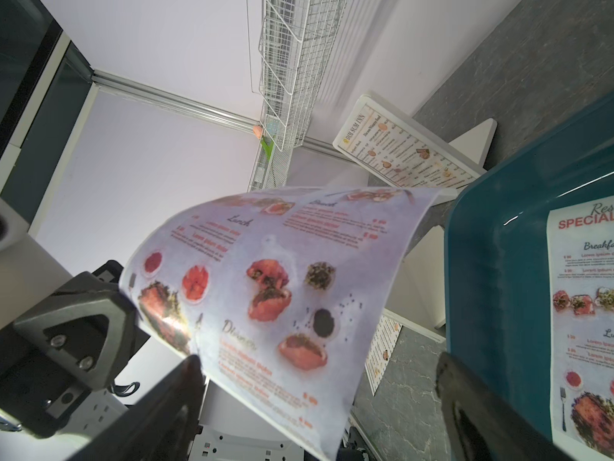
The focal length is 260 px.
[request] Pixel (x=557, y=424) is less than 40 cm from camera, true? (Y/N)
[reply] Y
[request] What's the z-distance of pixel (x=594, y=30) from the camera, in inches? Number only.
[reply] 10.1
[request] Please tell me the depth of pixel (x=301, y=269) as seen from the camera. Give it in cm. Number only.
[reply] 9.2
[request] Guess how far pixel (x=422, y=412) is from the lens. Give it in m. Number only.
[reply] 0.394
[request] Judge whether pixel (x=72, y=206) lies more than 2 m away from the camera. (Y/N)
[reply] N
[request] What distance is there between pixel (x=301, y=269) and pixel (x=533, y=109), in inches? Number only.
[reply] 15.4
